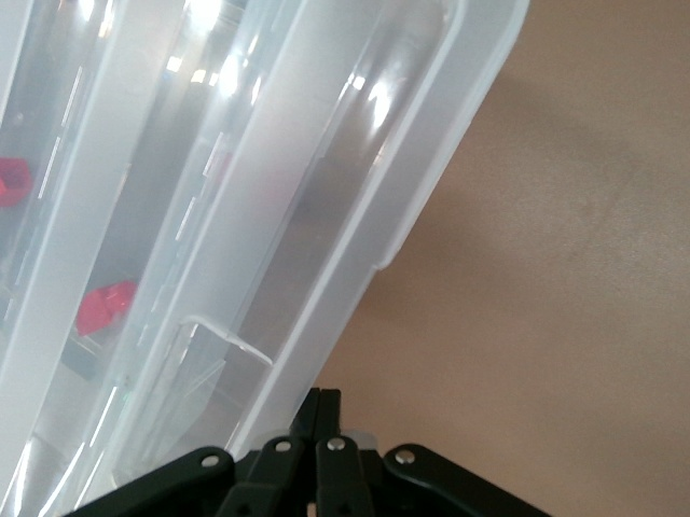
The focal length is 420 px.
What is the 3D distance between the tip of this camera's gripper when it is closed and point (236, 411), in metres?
0.064

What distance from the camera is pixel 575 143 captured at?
26.0 cm

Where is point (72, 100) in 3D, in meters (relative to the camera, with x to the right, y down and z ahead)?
(-0.128, -0.075, 0.193)

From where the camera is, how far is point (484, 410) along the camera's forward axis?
298mm

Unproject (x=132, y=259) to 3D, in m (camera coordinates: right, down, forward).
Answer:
(-0.109, -0.001, 0.209)

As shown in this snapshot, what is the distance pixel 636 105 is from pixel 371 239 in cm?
22.0

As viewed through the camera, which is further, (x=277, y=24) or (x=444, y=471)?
(x=277, y=24)

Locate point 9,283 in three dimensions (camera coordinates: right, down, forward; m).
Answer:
(-0.170, 0.012, 0.208)

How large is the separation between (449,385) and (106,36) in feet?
0.946

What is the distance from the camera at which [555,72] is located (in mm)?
256

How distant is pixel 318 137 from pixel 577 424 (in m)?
0.260

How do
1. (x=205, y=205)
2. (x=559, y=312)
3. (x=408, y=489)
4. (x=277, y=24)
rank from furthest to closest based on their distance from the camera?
1. (x=559, y=312)
2. (x=205, y=205)
3. (x=277, y=24)
4. (x=408, y=489)

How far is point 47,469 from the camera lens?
21.8 cm

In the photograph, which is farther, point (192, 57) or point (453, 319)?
point (453, 319)

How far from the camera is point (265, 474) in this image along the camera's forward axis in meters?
0.103

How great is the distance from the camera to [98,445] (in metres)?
0.210

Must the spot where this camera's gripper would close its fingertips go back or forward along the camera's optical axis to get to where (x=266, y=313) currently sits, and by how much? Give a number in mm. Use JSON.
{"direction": "forward", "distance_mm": 36}

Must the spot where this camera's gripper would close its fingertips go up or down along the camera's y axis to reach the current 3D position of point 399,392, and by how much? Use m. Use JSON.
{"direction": "down", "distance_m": 0.039}

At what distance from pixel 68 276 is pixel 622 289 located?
320 mm

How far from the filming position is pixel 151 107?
0.192 meters

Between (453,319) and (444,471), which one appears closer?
(444,471)

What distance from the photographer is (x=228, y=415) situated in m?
0.208

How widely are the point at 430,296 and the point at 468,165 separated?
9.4 cm

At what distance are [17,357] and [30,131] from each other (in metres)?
0.111

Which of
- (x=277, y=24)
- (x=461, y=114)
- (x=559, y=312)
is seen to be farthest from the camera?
(x=559, y=312)

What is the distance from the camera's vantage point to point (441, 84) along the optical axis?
0.121 metres

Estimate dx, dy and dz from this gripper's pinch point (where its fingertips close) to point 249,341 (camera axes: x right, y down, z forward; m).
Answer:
(-0.037, -0.020, 0.039)
